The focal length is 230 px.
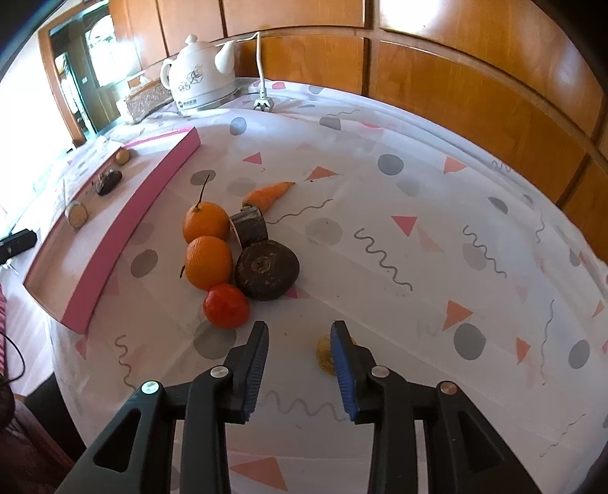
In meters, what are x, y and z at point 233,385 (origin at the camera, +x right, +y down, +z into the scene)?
(-0.023, 0.042, 0.073)

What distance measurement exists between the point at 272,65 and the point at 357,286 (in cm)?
50.4

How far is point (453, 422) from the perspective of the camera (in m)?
0.05

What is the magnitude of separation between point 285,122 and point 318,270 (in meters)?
0.22

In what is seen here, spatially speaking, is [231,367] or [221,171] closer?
[231,367]

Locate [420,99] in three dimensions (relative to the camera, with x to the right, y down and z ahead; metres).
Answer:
(0.192, -0.262, 0.263)

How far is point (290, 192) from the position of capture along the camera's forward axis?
0.737 feet

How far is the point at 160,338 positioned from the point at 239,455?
0.330 feet

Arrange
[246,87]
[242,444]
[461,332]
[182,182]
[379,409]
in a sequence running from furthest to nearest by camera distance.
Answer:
[246,87], [182,182], [461,332], [242,444], [379,409]

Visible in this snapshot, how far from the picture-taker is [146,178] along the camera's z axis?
8.02 inches

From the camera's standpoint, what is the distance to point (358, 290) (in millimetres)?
167

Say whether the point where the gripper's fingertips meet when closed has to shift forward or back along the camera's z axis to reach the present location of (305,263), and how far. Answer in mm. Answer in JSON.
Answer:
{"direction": "forward", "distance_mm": 52}

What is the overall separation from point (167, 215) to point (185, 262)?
97 millimetres

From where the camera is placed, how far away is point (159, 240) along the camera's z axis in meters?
0.20

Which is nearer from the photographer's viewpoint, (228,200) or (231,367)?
(231,367)

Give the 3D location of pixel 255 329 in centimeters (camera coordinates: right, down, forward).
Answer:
(-2.1, 3.1, 10.9)

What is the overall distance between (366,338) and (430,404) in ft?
0.28

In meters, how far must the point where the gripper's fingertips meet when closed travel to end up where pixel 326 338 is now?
0.02

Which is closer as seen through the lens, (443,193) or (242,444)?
(242,444)

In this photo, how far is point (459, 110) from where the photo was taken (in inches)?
9.06

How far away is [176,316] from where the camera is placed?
156 mm

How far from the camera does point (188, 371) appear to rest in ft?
0.44

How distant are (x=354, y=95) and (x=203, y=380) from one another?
432 mm

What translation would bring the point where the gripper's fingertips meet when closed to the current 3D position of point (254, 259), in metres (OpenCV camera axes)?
(-0.031, -0.040, 0.028)

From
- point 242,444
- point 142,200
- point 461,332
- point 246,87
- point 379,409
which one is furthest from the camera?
point 246,87

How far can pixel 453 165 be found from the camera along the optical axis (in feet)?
0.66

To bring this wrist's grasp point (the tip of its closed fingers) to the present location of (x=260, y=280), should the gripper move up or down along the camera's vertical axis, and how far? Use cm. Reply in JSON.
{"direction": "up", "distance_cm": 2.7}
